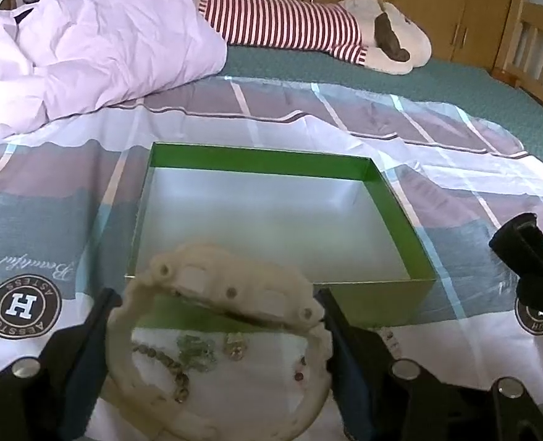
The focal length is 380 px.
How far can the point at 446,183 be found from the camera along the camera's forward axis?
0.613 m

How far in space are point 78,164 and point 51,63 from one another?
0.247 meters

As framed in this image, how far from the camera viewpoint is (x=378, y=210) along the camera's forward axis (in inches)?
17.69

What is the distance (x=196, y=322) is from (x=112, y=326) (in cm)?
22.0

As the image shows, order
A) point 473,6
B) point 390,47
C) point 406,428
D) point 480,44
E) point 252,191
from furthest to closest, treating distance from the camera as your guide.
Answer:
point 480,44
point 473,6
point 390,47
point 252,191
point 406,428

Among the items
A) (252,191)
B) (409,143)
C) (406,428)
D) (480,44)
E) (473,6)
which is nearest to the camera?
(406,428)

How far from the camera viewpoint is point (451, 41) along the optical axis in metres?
1.427

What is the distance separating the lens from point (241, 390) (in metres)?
0.292

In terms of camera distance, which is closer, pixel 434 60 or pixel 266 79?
pixel 266 79

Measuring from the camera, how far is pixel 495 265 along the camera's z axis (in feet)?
1.519

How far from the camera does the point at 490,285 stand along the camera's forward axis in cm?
43.5

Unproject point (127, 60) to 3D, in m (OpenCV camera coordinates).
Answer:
(-0.250, -0.285, 0.598)

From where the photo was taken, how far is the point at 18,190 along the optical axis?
41.2 cm

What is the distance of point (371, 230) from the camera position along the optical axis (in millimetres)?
452

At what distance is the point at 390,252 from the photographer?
411 mm

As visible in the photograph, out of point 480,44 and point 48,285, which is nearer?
point 48,285

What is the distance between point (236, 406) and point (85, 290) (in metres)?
0.166

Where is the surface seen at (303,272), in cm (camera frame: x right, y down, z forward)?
(3.5, 5.5, 40.4)

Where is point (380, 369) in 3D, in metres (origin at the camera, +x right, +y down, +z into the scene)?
(0.026, 0.034, 0.080)

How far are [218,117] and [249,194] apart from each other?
247mm

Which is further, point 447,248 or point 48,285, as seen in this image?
point 447,248

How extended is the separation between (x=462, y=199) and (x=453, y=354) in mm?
313

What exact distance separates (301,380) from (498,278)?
0.318 m
